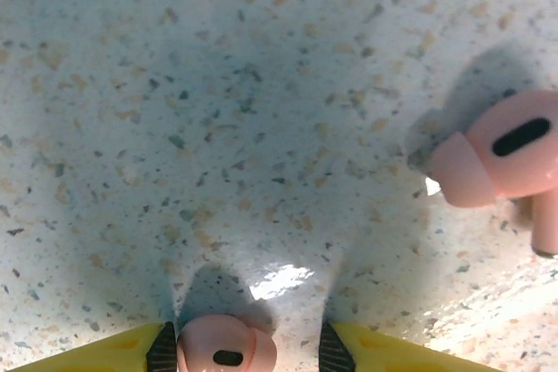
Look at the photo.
### If this were one lens of a stereo pair, which would show the larger disparity between left and right images: the pink earbud at pixel (505,157) or the tiny salmon-pink earbud at pixel (221,351)?
[A] the tiny salmon-pink earbud [B] the pink earbud
[B]

### If you slide a card upward over the picture from the bottom, which of the pink earbud at pixel (505,157) or the tiny salmon-pink earbud at pixel (221,351) disappears later?
[A] the pink earbud [B] the tiny salmon-pink earbud
[A]

### Pulling the pink earbud at pixel (505,157) to centre it in the picture: is the trailing edge its right or left side?
[A] left [B] right
[B]

### If someone looks at a mirrored copy of this photo, which side, left or right, should they search for the pink earbud at pixel (505,157)?
[A] right [B] left
[B]

